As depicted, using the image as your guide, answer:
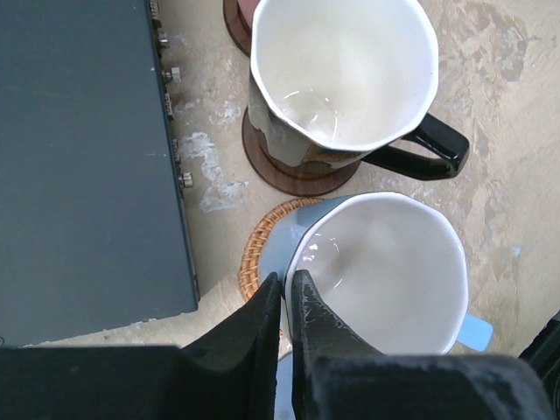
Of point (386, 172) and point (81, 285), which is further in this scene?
point (386, 172)

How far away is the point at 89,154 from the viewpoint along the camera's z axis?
21.5cm

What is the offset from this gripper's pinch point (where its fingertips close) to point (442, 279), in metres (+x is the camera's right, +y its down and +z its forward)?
(0.066, 0.004, 0.009)

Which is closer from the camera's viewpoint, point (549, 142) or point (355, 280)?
point (355, 280)

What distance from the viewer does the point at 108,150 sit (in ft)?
0.709

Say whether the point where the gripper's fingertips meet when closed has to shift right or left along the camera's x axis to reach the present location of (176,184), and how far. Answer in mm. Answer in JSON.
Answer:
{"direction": "left", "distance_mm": 63}

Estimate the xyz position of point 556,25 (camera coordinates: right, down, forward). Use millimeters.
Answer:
(239, -159, 304)

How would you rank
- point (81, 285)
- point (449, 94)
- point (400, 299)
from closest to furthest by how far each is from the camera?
1. point (400, 299)
2. point (81, 285)
3. point (449, 94)

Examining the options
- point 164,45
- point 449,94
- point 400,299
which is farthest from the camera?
point 449,94

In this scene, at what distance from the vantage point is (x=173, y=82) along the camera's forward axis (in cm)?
26.6

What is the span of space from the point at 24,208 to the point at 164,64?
128 millimetres

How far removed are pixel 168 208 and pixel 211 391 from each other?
0.594 ft

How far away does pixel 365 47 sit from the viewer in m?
0.195

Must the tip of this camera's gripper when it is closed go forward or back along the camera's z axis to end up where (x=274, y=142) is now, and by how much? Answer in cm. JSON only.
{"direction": "forward", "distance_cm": 5.3}

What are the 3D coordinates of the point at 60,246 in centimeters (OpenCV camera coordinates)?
(-11.7, 1.9, 21.0)

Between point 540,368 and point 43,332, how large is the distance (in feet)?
1.111

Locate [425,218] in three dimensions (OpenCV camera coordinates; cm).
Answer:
(6.1, 0.3, 15.2)

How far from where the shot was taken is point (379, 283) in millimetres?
178

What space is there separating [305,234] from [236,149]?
0.478 feet

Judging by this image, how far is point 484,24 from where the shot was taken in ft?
0.972

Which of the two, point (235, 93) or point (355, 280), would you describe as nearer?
point (355, 280)

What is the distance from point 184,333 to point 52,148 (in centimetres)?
13.7

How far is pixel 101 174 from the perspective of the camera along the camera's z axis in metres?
0.215

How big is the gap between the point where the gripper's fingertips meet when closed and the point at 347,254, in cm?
4.7

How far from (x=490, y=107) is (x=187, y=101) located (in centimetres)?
23.6

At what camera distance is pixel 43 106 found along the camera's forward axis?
215 mm

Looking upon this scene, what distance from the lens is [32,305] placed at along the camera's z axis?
0.206 m
